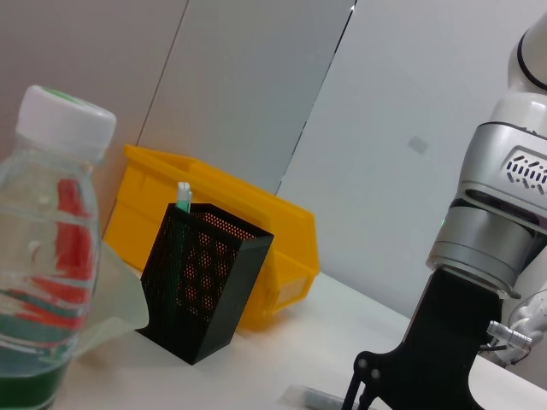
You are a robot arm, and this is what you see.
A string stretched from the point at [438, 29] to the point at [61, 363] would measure 805 mm.
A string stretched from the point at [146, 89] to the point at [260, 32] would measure 208 mm.
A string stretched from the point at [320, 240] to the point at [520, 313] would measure 1334 mm.
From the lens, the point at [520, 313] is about 1907 mm away.
